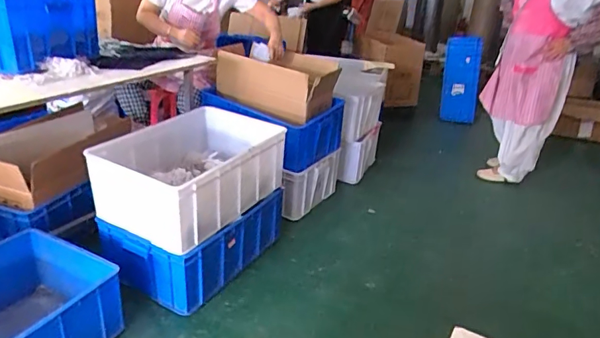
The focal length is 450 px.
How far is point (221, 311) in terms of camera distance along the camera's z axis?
1.498 m

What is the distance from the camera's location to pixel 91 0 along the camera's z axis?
1675 mm

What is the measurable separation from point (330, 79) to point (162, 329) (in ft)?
3.669

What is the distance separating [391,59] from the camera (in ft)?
8.710

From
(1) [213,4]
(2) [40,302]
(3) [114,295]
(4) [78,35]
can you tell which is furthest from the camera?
(1) [213,4]

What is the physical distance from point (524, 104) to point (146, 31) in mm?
1828

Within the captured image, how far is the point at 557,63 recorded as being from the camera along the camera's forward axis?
73.61 inches

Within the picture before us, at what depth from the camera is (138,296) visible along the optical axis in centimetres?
151.2

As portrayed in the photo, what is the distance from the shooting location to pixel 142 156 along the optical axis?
64.71 inches

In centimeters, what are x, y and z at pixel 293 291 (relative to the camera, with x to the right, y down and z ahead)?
(-2.2, 41.8, 154.9)

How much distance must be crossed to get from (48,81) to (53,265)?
597 mm

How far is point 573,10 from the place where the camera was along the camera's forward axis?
186.6 cm

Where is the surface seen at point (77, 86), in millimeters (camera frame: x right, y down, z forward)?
(-708, -262, 1438)

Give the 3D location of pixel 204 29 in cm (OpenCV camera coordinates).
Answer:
(-43.2, -63.4, 205.9)

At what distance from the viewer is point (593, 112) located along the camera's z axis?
232.1cm

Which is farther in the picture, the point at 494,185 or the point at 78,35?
the point at 494,185

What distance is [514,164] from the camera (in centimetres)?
231.5

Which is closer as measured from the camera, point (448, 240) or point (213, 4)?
point (448, 240)

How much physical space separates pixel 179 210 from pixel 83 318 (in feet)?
1.285

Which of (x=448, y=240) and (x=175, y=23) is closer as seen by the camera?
(x=448, y=240)

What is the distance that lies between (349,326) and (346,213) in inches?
27.85

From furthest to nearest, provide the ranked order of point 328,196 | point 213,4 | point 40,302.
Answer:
point 328,196 → point 213,4 → point 40,302

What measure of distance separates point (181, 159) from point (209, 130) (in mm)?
225
